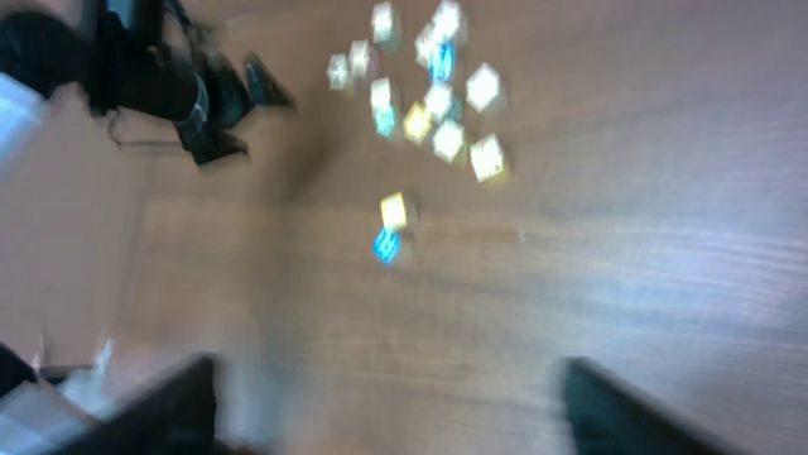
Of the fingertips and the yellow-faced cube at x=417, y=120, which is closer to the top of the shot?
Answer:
the yellow-faced cube at x=417, y=120
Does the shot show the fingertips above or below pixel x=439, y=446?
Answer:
above
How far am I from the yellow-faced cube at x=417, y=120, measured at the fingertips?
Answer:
429 millimeters
